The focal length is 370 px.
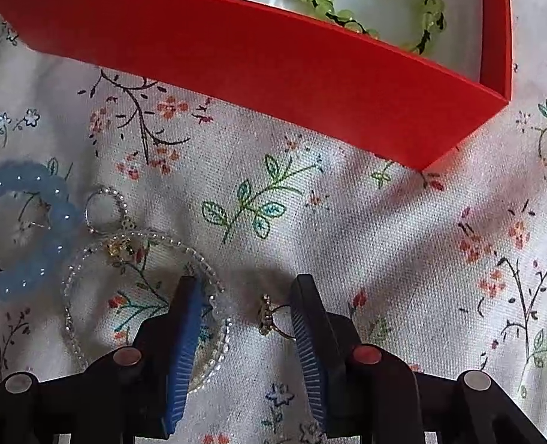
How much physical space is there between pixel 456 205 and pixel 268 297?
0.240 ft

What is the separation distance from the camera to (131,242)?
122 millimetres

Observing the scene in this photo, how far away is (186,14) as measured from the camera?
81 mm

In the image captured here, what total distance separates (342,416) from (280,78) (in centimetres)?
8.7

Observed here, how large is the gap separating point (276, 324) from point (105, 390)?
67 millimetres

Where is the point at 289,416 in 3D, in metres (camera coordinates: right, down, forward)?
(0.006, 0.067, 0.115)

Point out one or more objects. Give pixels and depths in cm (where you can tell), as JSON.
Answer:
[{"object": "clear bead bracelet", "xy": [138, 299]}, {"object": "red box", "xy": [245, 52], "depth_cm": 9.2}, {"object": "pale blue bead bracelet", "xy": [29, 233]}, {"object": "floral cloth", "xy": [545, 251], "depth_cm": 11.6}, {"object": "gold ring", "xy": [269, 317]}]

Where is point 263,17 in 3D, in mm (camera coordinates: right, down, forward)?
(-2, -46, 74)

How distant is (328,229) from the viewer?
0.124m

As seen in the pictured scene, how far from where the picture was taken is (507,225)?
0.116 m

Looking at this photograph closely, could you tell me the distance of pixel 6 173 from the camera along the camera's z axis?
4.94 inches

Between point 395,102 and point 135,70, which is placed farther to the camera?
point 135,70

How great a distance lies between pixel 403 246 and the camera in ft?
0.398

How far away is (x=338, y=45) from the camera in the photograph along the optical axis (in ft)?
0.249

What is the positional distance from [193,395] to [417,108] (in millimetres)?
115

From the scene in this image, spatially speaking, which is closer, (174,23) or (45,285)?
(174,23)

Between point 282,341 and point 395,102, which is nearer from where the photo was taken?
point 395,102

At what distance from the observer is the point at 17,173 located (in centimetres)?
12.6
